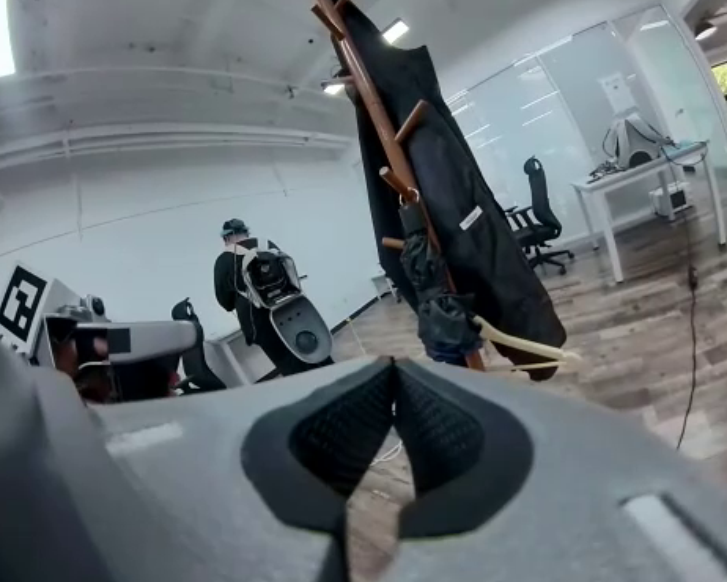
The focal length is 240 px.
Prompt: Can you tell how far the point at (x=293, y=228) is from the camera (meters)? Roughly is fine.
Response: roughly 3.32 meters

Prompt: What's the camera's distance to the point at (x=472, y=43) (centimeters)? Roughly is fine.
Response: roughly 195 centimeters

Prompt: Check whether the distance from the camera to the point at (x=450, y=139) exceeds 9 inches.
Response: yep

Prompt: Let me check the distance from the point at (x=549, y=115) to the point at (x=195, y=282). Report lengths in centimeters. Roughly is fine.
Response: roughly 465 centimeters

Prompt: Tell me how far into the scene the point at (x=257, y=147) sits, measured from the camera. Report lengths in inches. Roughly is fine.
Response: roughly 118 inches

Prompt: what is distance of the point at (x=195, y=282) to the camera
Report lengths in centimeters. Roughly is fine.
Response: roughly 240 centimeters

